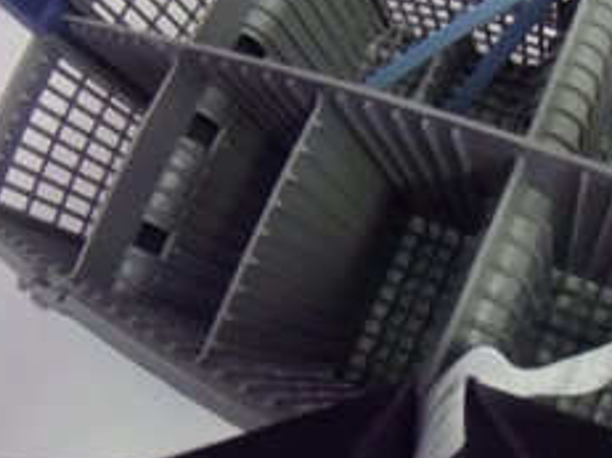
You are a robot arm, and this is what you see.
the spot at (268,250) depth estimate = 0.148 m
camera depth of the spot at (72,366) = 0.292 m
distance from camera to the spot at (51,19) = 0.181 m
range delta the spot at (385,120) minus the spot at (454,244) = -0.086 m
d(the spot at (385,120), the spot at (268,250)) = 0.042 m
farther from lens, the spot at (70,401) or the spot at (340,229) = the spot at (70,401)
